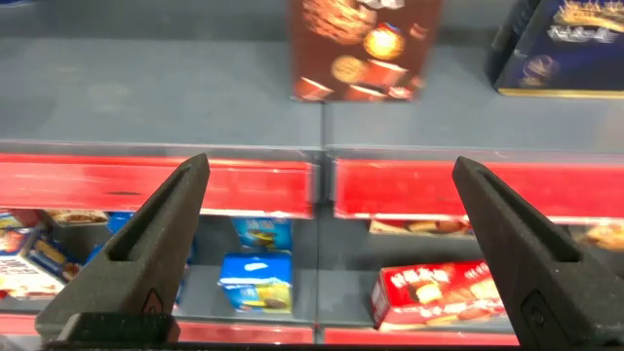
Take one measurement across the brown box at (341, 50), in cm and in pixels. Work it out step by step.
Actual span: about 9.2 cm
Edges: (292, 50), (428, 50)
Span in the image = 428 - 292 = 136 px
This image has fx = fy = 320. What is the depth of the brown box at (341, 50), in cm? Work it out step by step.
Distance from the camera = focal length * actual span / span in the image = 320 * 9.2 / 136 = 21.6 cm
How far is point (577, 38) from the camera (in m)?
0.214
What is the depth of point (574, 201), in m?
0.215
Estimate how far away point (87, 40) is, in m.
0.305
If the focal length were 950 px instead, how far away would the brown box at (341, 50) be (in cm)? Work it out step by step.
Distance from the camera = focal length * actual span / span in the image = 950 * 9.2 / 136 = 64.3 cm
